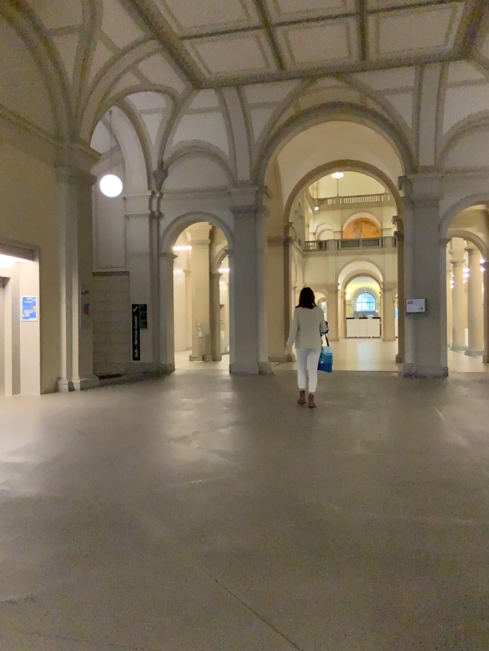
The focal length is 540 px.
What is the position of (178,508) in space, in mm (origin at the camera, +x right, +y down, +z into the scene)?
(-427, 1176, 3430)

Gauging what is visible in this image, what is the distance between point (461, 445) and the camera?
16.2 feet

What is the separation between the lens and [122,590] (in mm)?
2393

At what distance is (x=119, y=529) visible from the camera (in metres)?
3.10

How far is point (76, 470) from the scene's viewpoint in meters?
4.32

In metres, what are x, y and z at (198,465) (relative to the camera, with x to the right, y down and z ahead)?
(-0.38, 1.16, 4.43)

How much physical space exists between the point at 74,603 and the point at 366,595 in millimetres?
1252

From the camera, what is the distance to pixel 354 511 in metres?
3.34

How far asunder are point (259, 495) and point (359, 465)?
42.7 inches

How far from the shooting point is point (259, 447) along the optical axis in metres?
4.97

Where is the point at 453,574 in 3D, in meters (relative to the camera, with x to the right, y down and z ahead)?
(0.97, 1.17, 2.51)

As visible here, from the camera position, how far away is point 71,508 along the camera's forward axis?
11.3 ft

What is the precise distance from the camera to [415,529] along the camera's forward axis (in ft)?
10.0

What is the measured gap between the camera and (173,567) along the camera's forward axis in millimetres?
2611
